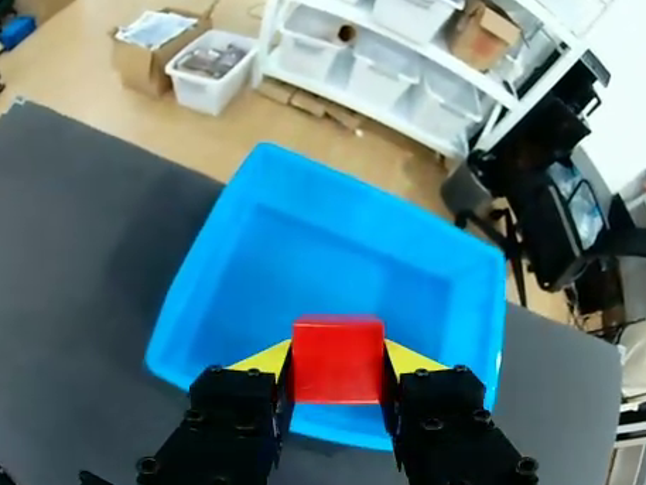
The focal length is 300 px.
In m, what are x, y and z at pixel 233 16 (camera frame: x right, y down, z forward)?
(-0.642, -1.548, 1.559)

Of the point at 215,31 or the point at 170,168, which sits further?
the point at 215,31

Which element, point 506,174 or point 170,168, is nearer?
point 170,168

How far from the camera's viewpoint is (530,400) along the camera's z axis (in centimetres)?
25.7

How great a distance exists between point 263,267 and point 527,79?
1.601m

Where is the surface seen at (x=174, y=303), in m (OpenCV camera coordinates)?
(-0.082, 0.034, 0.148)

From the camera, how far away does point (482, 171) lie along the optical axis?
1.125m

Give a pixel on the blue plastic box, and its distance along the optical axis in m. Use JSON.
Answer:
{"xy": [325, 273], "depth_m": 0.251}

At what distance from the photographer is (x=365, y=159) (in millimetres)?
1300

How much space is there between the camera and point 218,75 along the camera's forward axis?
42.51 inches

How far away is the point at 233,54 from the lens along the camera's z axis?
45.60 inches

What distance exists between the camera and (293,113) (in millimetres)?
1298

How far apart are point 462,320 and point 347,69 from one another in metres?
1.261

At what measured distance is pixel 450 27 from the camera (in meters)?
0.900

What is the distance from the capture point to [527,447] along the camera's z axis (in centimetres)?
23.1

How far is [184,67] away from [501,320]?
1.406 metres

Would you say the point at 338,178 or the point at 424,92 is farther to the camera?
the point at 424,92

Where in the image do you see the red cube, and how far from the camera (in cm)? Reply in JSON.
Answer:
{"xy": [335, 361], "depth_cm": 10.3}

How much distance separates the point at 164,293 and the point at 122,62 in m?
1.404
